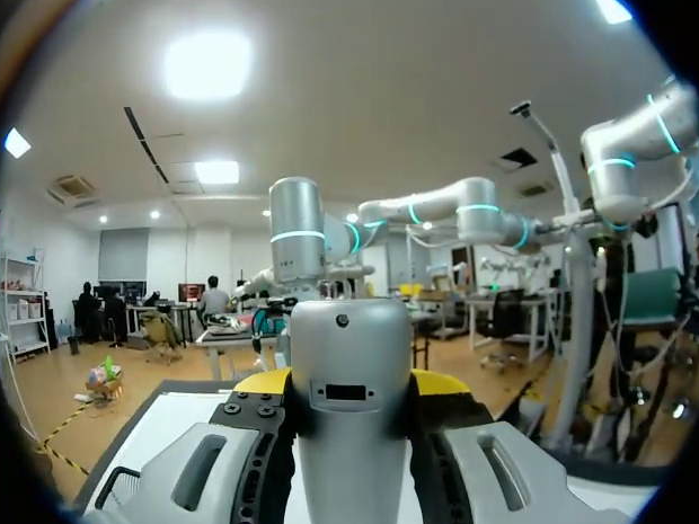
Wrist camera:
Input: camera to the point at (505,354) distance pls
Answer in centimetres. No need to be exact. Write numbers in words.
Output: Two hundred forty-six centimetres
Input: Could you work out the distance between the point at (164,356) and the point at (451,327) (centimetres)? No need to be exact. Write numbers in words.
Output: Five hundred five centimetres
Input: What distance separates the point at (451,327) from the camera (centimetres)? No need to be exact. Write numbers in words.
Output: Four hundred nine centimetres
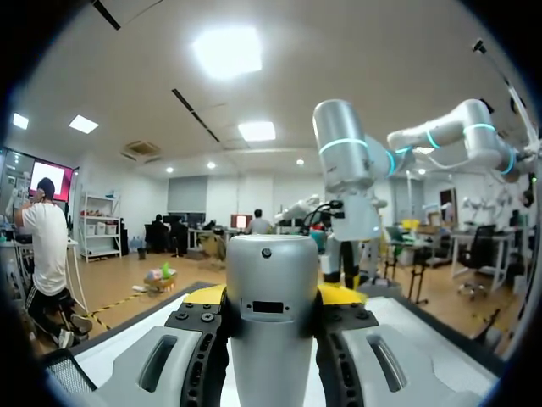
Input: camera to the point at (176,287) distance pls
Answer in centimetres. No need to be exact. Write numbers in words.
Output: Two hundred fifteen centimetres
Input: Could you work out the distance between the point at (154,264) and the point at (242,175) (centimetres)? No need to be exact. Write numbers in words.
Output: Three hundred thirty centimetres
Input: What distance separates the point at (242,175) from the camera (centimetres)? No need to be exact. Write numbers in words.
Output: Four hundred ninety-four centimetres
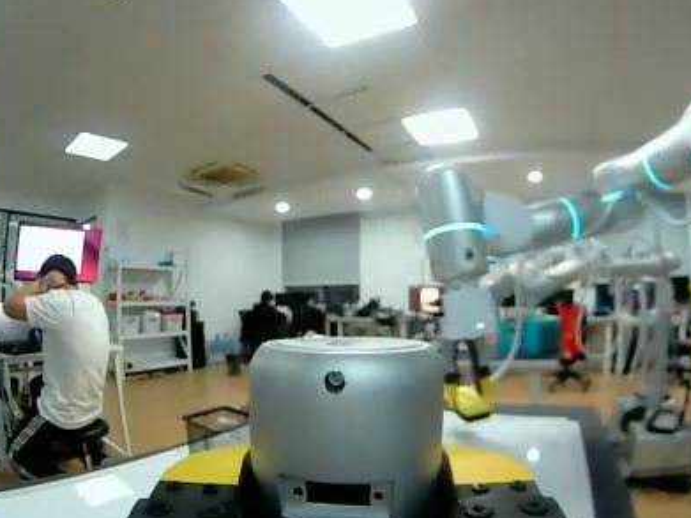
Input: camera to the point at (273,140) distance pls
Answer in centimetres. No need to be exact. Write numbers in words.
Output: Three hundred sixty-five centimetres
Input: Could you work out the distance between the point at (273,140) and the point at (242,340) (centimetres)? No need to be exact. Write numbers in words.
Output: Three hundred forty-nine centimetres
Input: What distance separates the point at (195,243) from the camera (centimetres)? No need to be exact. Write numbers in words.
Output: Five hundred forty-three centimetres
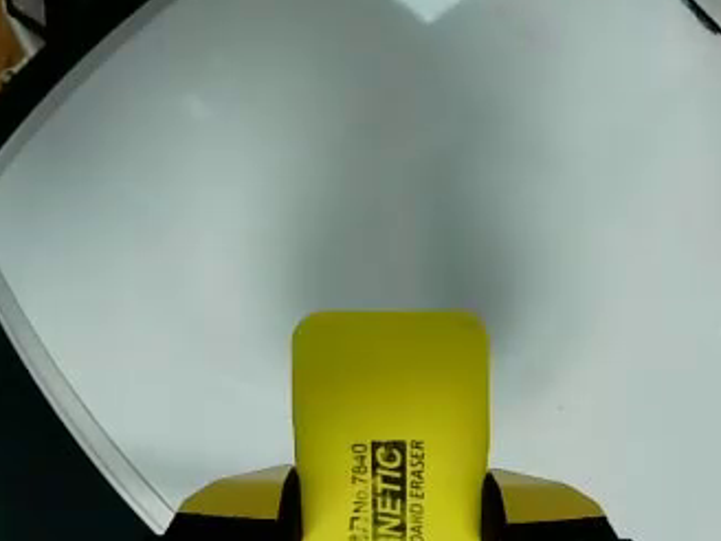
Input: camera to the point at (71,333) distance pls
Answer in centimetres. No need to be exact. Write numbers in words.
Output: Nineteen centimetres
Input: Could you work out the distance between the point at (638,25) and the point at (563,155) (centimetres)? No need to be exact. Write numbers in words.
Output: Eleven centimetres
Input: What distance separates the point at (638,25) from the camera (centimetres)? No need to be exact. Write numbers in words.
Output: Twenty-one centimetres
